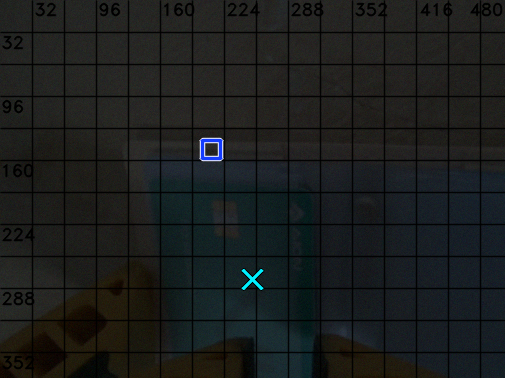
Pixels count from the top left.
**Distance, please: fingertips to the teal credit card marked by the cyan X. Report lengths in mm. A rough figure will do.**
25

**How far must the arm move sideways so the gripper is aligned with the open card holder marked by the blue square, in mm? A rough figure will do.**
left: 23

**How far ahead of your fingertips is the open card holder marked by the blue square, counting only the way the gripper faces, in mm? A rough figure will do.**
41

